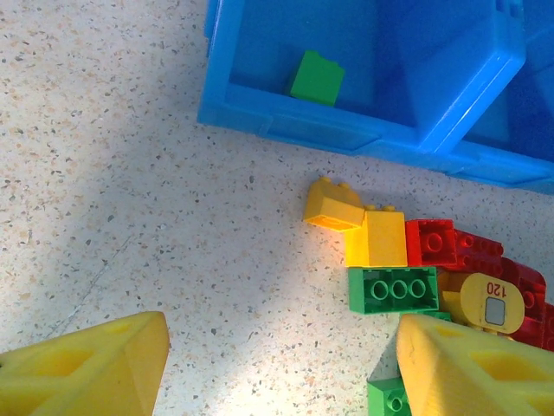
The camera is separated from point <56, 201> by 0.202 m.
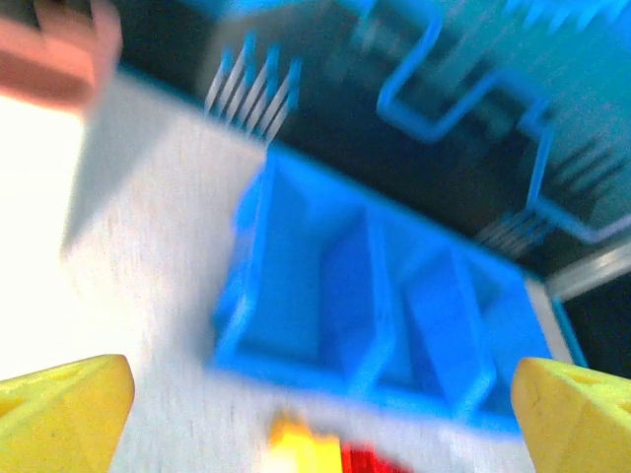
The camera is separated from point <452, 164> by 0.682 m.
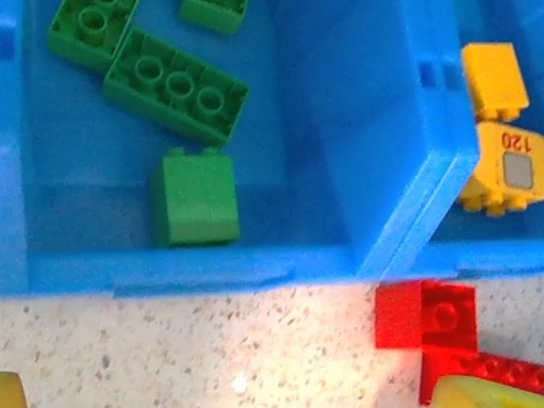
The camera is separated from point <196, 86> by 0.272 m.
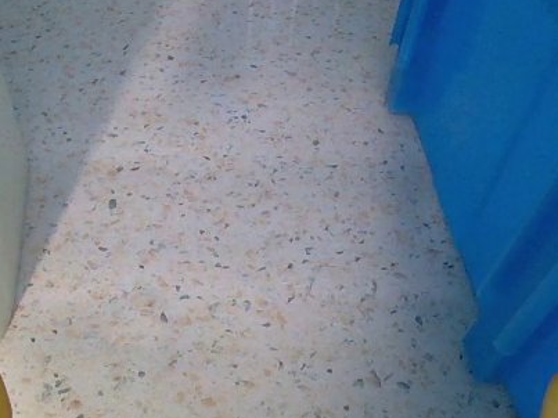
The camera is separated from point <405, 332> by 0.190 m.
